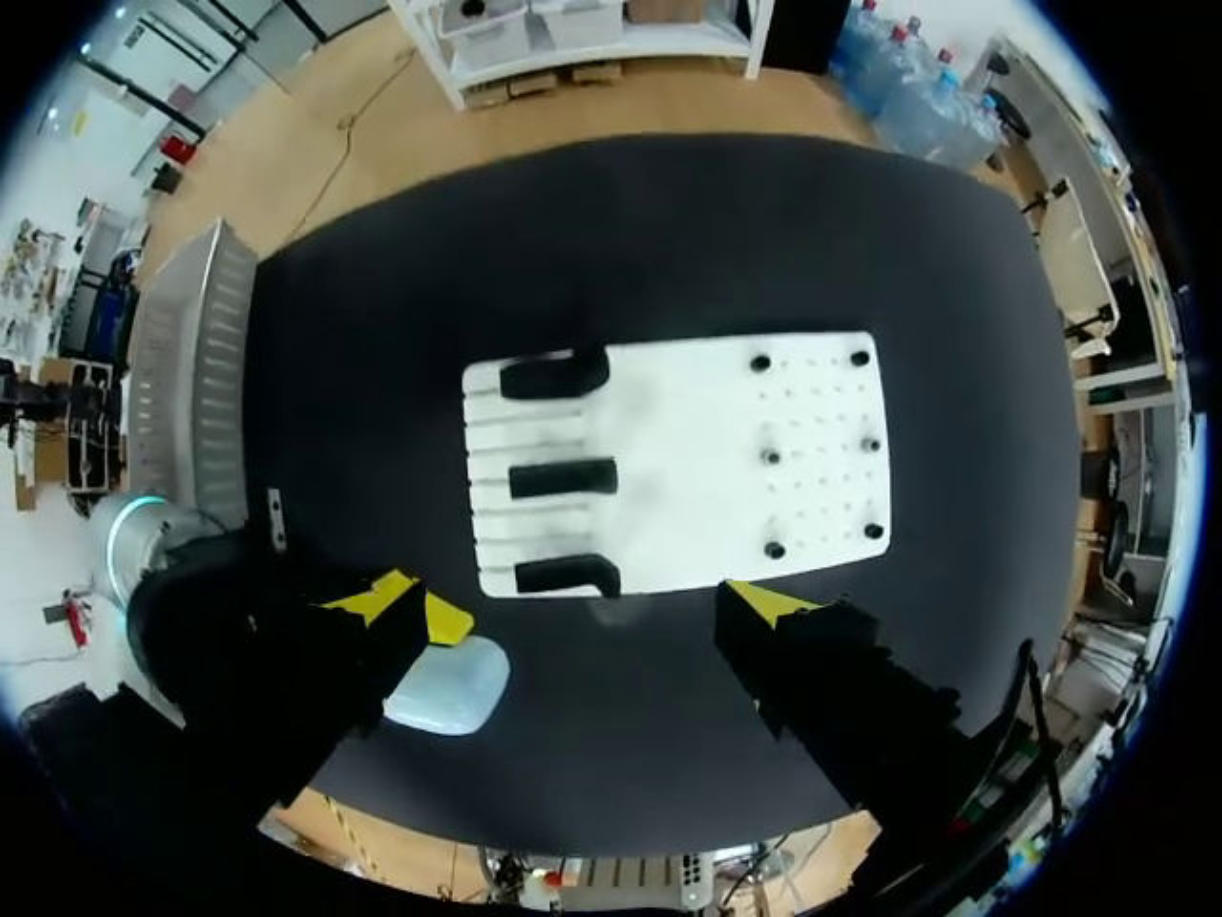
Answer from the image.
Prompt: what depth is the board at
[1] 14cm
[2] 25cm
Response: 2

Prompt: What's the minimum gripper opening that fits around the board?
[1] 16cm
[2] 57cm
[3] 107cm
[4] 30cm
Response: 1

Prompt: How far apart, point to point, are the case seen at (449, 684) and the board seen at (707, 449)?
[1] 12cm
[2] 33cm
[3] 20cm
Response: 3

